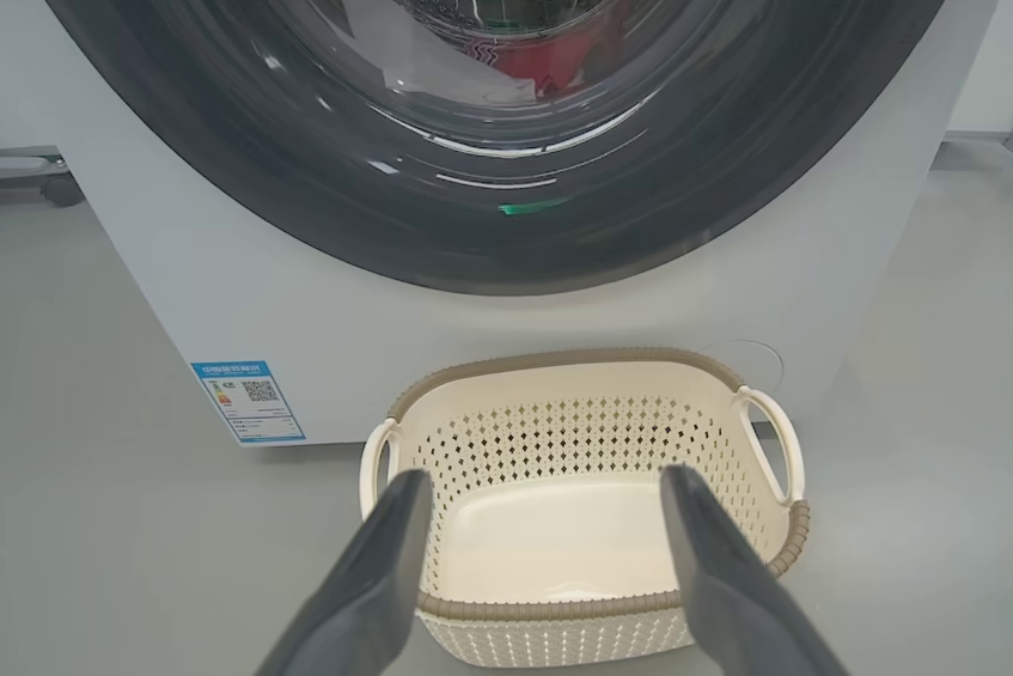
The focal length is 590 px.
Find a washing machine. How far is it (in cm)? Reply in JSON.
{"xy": [432, 164], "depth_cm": 30.1}
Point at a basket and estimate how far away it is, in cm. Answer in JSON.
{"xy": [543, 433], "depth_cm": 42.9}
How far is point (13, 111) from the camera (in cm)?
66.9
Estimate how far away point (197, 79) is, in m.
0.249
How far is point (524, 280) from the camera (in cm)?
33.3
